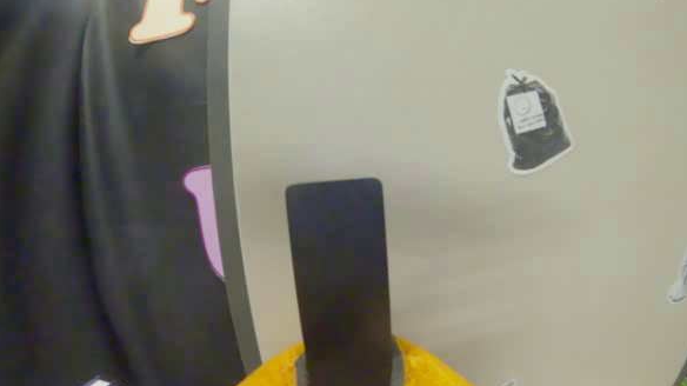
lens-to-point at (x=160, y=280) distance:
24.8 in
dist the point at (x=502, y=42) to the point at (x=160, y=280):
26.8 in
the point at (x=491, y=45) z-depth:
5.7 in
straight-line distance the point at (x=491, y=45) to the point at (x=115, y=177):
28.0 in
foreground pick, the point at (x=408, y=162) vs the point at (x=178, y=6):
the point at (x=408, y=162)
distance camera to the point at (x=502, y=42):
5.7 in
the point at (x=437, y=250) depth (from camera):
5.9 in
